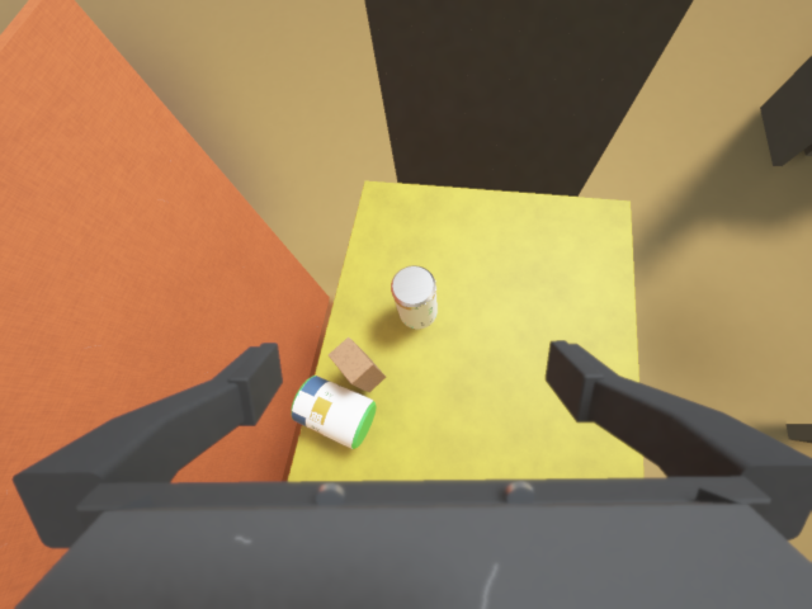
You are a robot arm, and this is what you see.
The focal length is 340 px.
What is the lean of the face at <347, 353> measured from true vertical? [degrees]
approx. 90°

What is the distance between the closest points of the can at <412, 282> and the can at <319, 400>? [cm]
approx. 13.5 cm

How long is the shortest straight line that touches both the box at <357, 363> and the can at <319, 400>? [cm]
approx. 0.8 cm

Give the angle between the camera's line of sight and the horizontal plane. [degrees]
approx. 69°

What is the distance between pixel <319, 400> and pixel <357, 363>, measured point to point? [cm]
approx. 9.3 cm

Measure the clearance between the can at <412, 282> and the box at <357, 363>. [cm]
approx. 8.3 cm

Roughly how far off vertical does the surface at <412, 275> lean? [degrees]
approx. 90°

